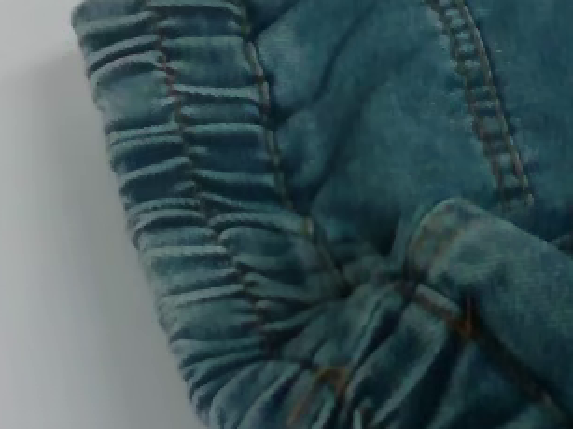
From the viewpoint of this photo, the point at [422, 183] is 26.6 cm away.
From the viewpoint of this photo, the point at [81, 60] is 30.8 cm away.
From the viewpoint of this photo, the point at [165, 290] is 26.5 cm away.
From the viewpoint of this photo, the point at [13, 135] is 29.9 cm away.
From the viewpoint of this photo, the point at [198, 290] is 26.3 cm away.
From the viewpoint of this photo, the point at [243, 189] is 27.3 cm away.
